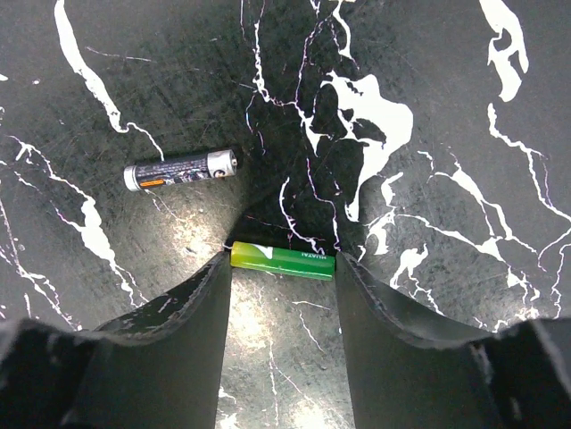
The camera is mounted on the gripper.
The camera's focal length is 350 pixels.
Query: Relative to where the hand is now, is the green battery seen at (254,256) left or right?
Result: left
